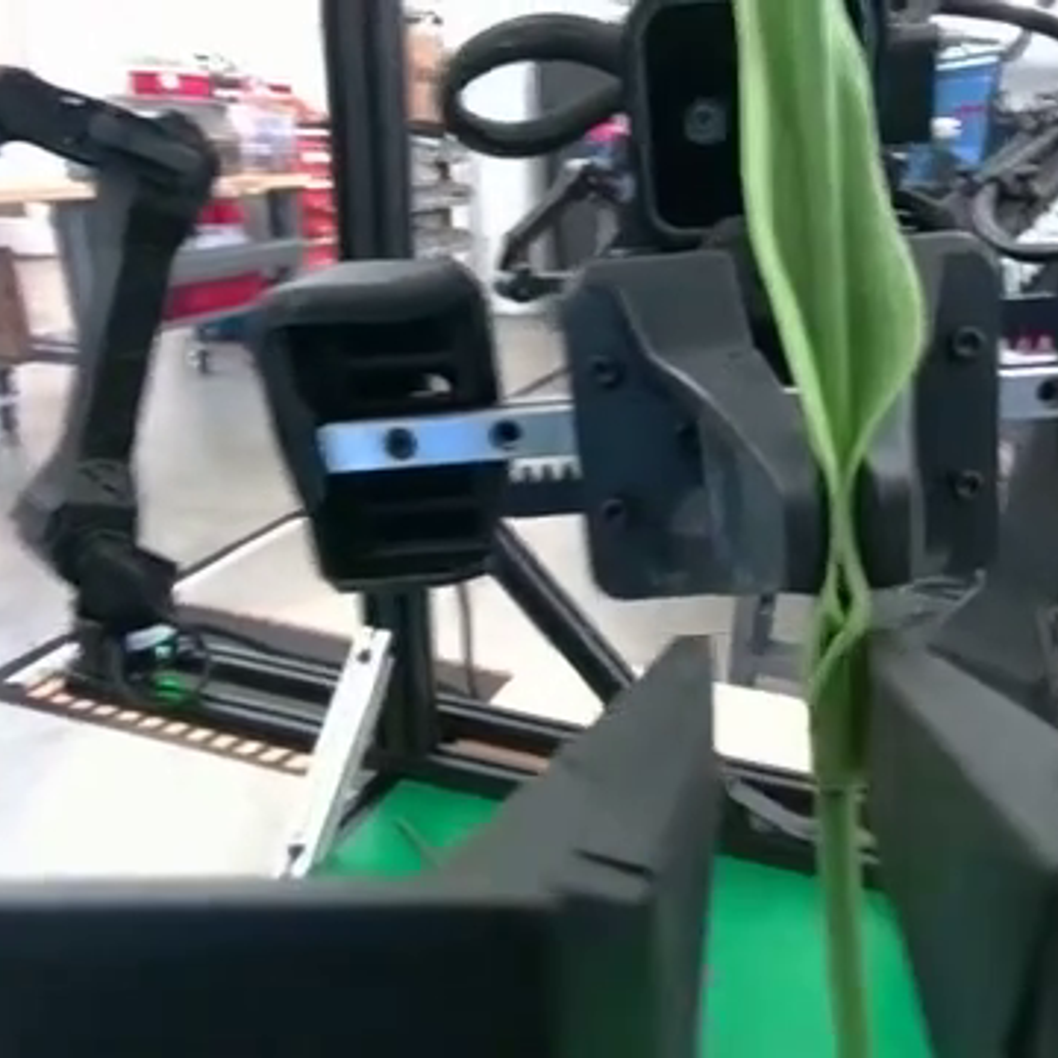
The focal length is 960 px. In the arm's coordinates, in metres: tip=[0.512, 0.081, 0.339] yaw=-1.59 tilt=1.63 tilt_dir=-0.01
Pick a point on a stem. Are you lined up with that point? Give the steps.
Stem: at (833, 733)
Where the gripper would land if lowered straight down: (767, 683)
Error right in the picture ≈ 0.007 m
Error up in the picture ≈ -0.007 m
Picture right, in the arm's axes = (cos(yaw), sin(yaw)) = (cos(-1.59), sin(-1.59)) = (-0.019, -1.000)
Picture up, in the arm's axes = (-sin(yaw), cos(yaw)) = (1.000, -0.019)
Move = error right × picture right + error up × picture up = 0.007 × (-0.019, -1.000) + (-0.007) × (1.000, -0.019) = (-0.007, -0.007) m
Target = tip + move = (0.512, 0.081) + (-0.007, -0.007) = (0.505, 0.074) m
Distance to move = √((-0.007)² + (-0.007)²) = 0.010 m
Lined up (within 0.02 m)? 0.010 < 0.02, so yes
